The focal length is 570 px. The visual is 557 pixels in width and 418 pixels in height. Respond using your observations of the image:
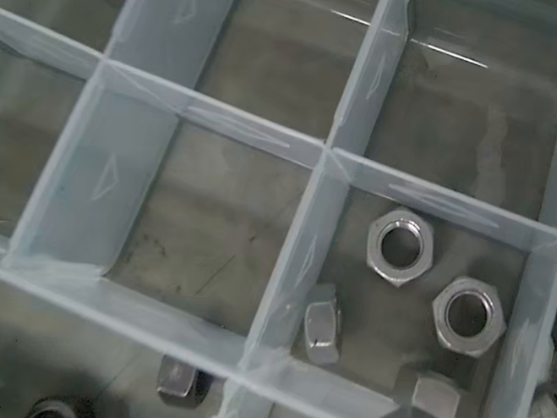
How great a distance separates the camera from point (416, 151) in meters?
0.213

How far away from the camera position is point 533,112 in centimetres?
20.3

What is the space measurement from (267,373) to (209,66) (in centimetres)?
12.1

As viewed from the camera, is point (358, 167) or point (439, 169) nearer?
point (358, 167)

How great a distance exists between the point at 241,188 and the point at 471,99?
95mm

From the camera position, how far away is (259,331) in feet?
0.529

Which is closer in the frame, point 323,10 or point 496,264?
point 496,264

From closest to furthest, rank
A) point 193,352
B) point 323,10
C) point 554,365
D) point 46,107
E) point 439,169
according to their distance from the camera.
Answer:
point 193,352, point 554,365, point 439,169, point 323,10, point 46,107

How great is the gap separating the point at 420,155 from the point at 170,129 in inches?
3.82

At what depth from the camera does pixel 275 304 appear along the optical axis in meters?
0.166

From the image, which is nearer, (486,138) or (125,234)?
(486,138)

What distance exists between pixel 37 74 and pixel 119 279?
0.087 meters

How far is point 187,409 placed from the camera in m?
0.220

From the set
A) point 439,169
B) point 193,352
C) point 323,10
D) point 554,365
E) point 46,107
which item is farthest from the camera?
point 46,107

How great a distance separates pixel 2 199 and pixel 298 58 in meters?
0.125

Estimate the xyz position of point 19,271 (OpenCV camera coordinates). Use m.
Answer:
(-0.069, 0.015, 0.182)

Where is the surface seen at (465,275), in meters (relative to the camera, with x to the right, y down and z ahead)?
(0.069, 0.023, 0.202)

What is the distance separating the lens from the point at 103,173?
0.204 metres

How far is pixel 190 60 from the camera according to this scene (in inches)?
8.89

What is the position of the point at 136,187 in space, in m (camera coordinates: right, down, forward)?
(-0.049, -0.008, 0.226)

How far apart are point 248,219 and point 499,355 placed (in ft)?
0.339

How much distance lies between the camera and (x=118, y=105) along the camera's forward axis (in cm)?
19.6

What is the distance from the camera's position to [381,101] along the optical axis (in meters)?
0.216
